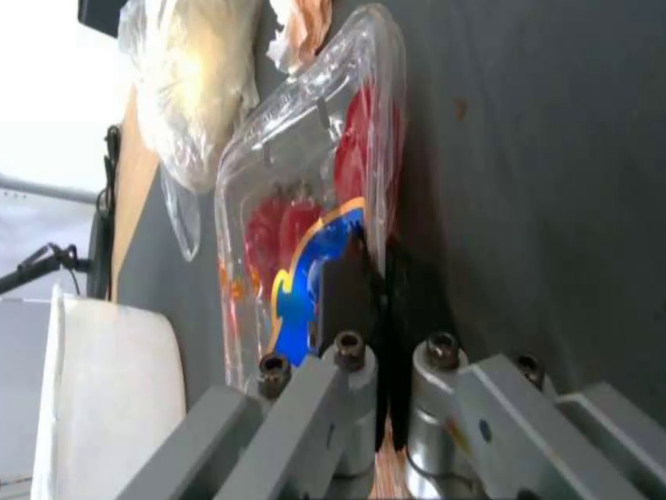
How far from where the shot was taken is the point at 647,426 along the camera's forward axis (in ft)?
0.213

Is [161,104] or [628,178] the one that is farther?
[161,104]

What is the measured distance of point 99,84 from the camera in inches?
27.39

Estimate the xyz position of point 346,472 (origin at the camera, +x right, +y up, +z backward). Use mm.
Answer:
(3, -40, -89)

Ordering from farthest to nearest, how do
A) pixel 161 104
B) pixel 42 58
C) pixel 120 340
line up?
1. pixel 42 58
2. pixel 120 340
3. pixel 161 104

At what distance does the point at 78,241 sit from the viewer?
3.025ft

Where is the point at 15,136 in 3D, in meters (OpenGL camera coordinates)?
(-0.619, 0.165, -0.741)

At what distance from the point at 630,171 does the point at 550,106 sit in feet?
0.077

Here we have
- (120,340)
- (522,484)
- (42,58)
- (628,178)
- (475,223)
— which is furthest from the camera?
(42,58)

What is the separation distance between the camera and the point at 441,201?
0.404ft

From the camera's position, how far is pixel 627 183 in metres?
0.085

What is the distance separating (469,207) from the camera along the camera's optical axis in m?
0.115

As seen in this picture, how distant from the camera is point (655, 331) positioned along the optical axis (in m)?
0.079

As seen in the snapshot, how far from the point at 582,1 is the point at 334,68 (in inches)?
3.24

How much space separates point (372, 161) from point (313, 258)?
0.036m

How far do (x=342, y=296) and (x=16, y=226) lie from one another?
1.033 m

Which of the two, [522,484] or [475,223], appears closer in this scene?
[522,484]

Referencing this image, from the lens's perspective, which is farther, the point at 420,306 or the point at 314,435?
the point at 420,306

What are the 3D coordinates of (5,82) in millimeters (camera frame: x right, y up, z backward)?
(-565, 217, -658)

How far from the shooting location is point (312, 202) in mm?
151

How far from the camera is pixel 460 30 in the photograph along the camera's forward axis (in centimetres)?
12.2

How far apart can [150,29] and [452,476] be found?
234 mm

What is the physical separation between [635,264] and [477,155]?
1.82 inches
